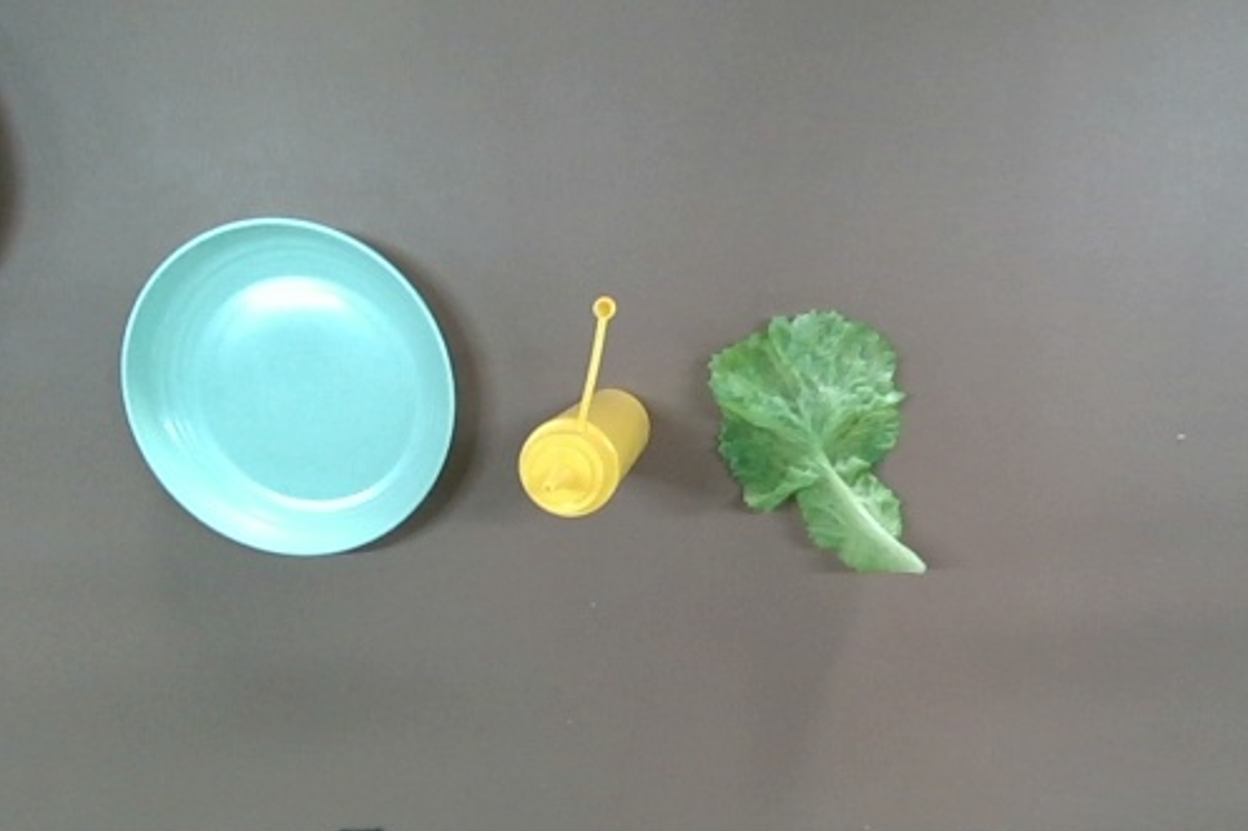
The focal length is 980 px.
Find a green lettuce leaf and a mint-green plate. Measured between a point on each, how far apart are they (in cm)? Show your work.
Green lettuce leaf: pixel (804, 418), depth: about 57.8 cm
Mint-green plate: pixel (287, 387), depth: about 59.2 cm
Gap across the image: about 31.6 cm
Depth gap = 59.2 - 57.8 = 1.4 cm
Distance = sqrt(gap across the image^2 + depth gap^2) = sqrt(31.6^2 + 1.4^2) = 31.6 cm
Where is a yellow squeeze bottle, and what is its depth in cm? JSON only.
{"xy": [583, 455], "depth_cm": 45.2}
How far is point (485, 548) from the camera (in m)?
0.618
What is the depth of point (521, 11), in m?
0.549
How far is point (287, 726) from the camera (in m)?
0.647
